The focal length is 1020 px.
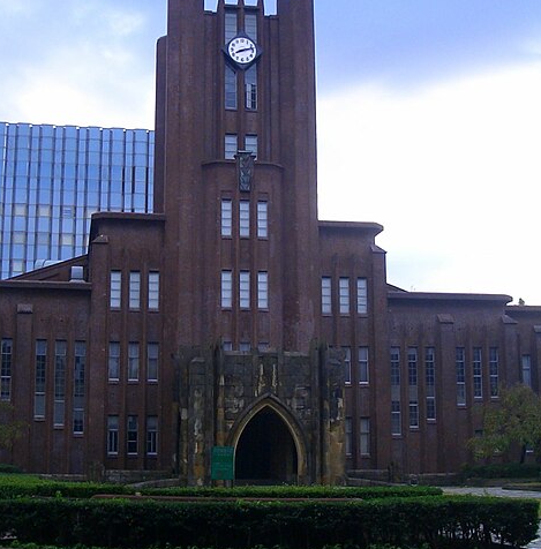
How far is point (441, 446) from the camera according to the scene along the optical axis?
165 feet

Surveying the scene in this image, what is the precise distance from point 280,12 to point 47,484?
3420 centimetres

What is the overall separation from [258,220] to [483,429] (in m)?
14.4

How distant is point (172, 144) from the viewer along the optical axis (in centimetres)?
4847

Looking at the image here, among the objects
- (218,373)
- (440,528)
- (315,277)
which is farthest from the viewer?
(315,277)

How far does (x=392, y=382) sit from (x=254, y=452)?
8318mm

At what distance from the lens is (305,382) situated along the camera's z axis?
136 ft

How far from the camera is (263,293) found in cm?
4792

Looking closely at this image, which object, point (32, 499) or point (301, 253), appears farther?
point (301, 253)

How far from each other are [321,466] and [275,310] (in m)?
9.33

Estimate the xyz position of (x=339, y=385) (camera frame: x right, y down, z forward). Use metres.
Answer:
(2.80, 4.51, 41.60)

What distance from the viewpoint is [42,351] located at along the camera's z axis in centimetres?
4752

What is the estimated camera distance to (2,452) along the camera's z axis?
4587 centimetres

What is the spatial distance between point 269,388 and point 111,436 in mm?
9507

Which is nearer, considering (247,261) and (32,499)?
(32,499)

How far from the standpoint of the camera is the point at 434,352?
169 ft

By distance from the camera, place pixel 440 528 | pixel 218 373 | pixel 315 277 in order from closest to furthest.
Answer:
pixel 440 528, pixel 218 373, pixel 315 277

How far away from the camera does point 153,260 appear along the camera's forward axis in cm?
4828

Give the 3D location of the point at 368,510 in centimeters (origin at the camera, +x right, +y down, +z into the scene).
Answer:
(152, 366, 1597)

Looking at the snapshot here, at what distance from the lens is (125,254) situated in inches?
1894

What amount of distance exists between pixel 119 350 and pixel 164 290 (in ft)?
11.4

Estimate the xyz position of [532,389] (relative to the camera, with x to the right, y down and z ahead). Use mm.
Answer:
(13141, 5762, 51817)

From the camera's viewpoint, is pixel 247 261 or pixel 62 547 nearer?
pixel 62 547
